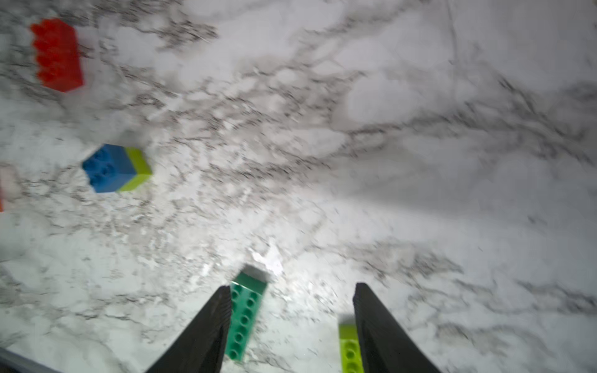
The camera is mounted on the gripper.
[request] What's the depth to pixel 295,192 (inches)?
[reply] 8 in
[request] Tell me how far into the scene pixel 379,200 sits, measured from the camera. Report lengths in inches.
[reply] 8 in
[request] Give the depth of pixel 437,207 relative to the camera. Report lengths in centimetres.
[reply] 19 cm
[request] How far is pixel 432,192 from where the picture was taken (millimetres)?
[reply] 186 mm
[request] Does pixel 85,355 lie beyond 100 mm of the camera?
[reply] yep
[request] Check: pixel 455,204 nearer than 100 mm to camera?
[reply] nope
